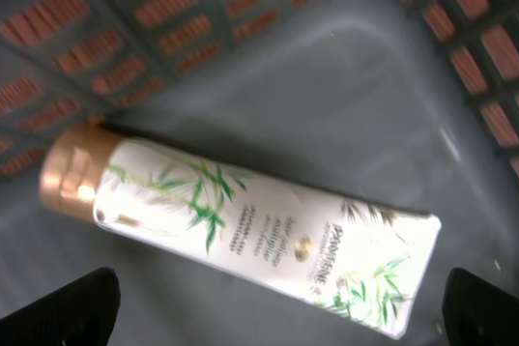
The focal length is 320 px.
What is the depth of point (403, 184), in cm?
20.1
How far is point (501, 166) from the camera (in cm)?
19.7
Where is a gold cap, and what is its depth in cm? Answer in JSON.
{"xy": [85, 145], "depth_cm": 14.8}
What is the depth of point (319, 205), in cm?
16.8
